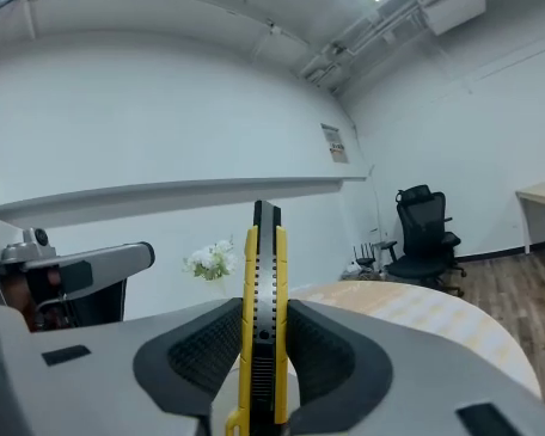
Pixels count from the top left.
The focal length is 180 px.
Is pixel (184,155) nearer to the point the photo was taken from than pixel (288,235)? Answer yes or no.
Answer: Yes
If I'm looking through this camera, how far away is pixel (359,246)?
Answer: 2.24 m
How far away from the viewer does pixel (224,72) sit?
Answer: 1.46 m
